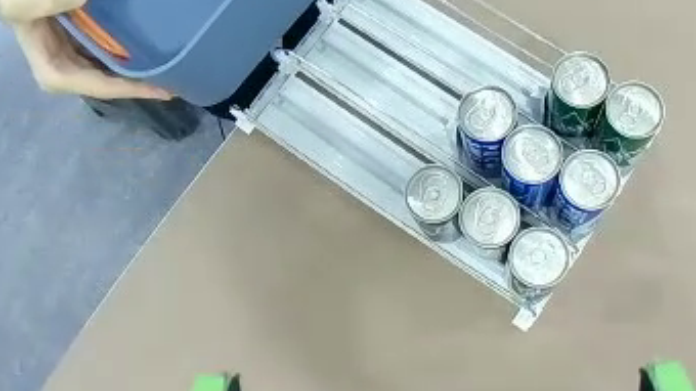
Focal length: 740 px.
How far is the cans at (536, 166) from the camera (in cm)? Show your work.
Actual span ≈ 4.8 cm
Opposite edges: (502, 166), (559, 166)
Span in the image = 559 - 502 = 57 px
Distance = focal length · actual span / span in the image = 740 · 4.8 / 57 = 62.3 cm
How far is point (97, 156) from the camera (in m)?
1.759
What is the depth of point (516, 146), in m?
0.611
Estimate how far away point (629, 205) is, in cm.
73.7
